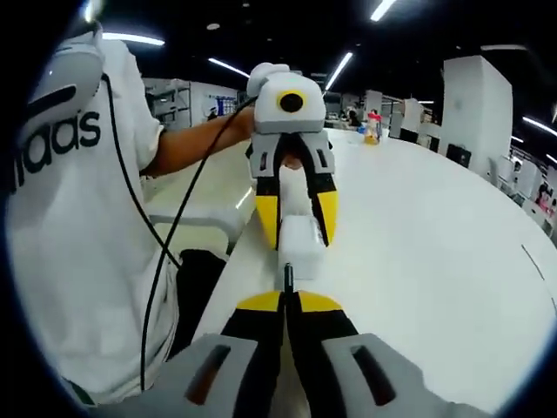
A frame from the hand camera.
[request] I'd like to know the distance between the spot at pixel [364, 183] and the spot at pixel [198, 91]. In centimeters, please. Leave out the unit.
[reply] 620.7
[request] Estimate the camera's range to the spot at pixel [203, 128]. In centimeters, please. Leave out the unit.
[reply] 28.7
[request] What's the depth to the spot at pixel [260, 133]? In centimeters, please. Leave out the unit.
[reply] 19.6
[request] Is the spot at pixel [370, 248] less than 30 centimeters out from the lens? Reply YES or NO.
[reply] YES.
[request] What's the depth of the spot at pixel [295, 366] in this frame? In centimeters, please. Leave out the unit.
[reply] 8.1
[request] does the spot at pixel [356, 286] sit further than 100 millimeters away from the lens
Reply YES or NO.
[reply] YES.
